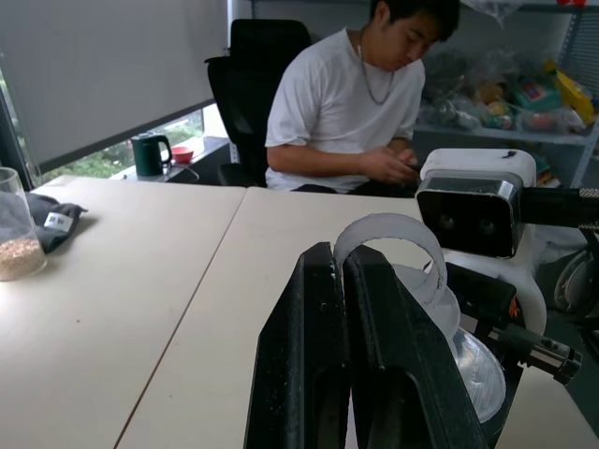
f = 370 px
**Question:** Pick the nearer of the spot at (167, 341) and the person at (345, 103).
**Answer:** the spot at (167, 341)

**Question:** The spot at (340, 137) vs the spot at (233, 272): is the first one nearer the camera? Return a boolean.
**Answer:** false

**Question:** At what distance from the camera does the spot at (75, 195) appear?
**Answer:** roughly 0.624m

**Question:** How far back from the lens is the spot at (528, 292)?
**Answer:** roughly 0.176m

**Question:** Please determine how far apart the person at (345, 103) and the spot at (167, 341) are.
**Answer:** roughly 0.792m

